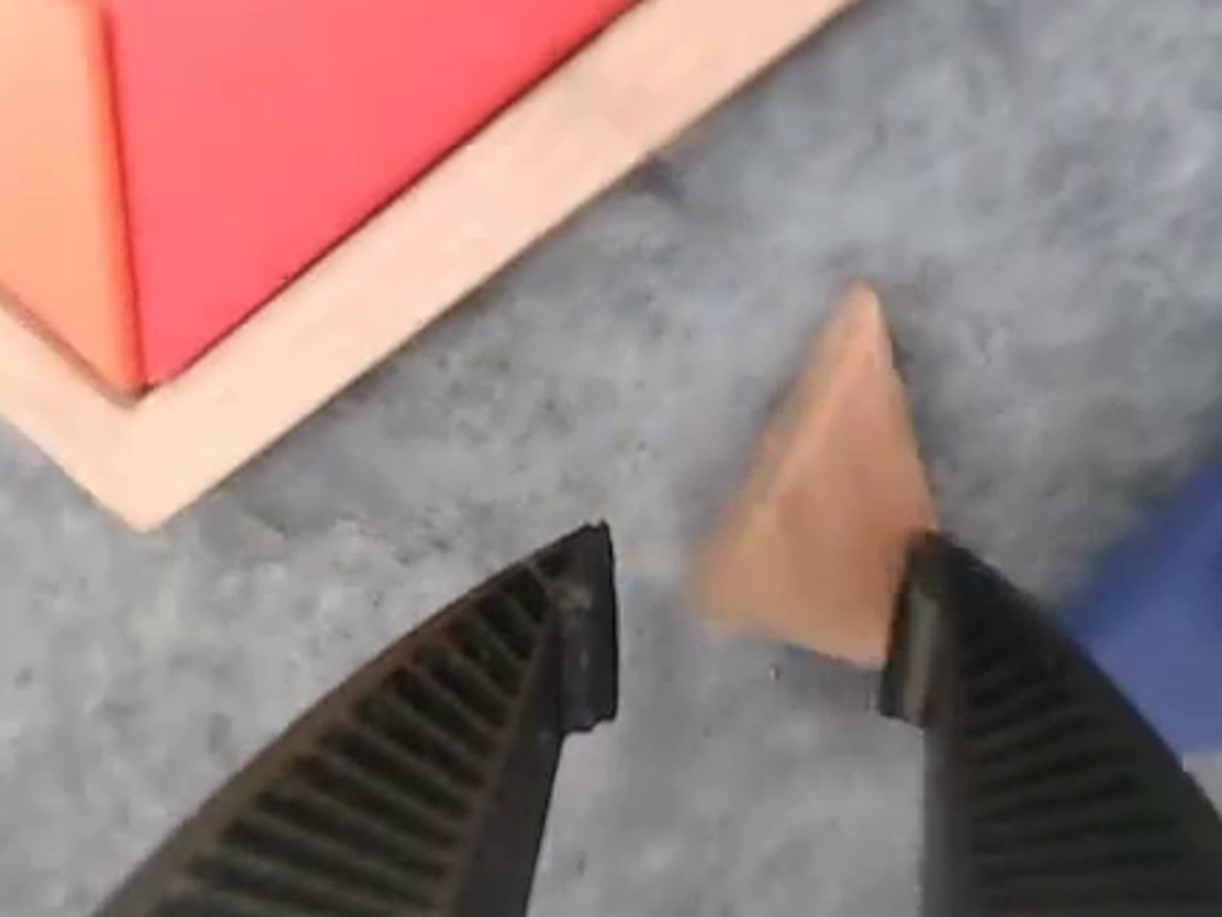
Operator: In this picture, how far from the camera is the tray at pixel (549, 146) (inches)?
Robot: about 4.1 in
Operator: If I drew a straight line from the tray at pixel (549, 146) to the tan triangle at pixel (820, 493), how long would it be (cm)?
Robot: about 4.2 cm
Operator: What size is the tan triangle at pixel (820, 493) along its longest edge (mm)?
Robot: about 32 mm
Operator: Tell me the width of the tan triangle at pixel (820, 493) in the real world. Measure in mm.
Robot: about 18 mm
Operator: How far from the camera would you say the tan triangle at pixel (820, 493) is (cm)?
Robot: about 12.0 cm
